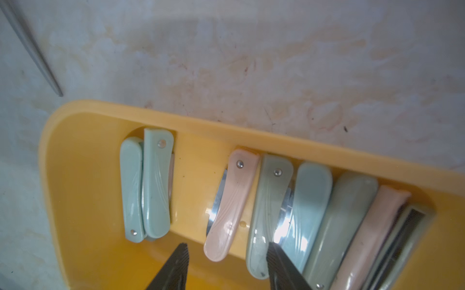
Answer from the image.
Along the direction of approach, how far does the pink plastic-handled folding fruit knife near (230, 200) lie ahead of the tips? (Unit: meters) 0.035 meters or so.
